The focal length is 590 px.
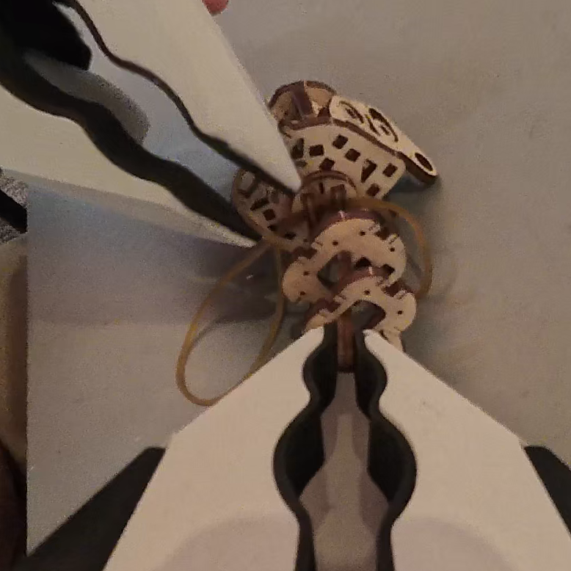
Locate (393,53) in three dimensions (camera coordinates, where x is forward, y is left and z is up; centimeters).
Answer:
(25.0, -4.4, 8.7)

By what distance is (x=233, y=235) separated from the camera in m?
0.167

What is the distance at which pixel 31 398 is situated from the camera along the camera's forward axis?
0.785ft

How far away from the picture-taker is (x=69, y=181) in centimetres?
16.1

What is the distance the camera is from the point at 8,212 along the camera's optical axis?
0.794m

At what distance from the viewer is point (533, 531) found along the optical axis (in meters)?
0.072

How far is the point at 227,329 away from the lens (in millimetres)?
211

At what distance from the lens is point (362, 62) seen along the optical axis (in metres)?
0.255

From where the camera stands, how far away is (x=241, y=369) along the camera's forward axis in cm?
19.9

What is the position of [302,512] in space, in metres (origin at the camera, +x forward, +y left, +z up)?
(0.083, -0.003, -0.034)

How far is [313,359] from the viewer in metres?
0.119
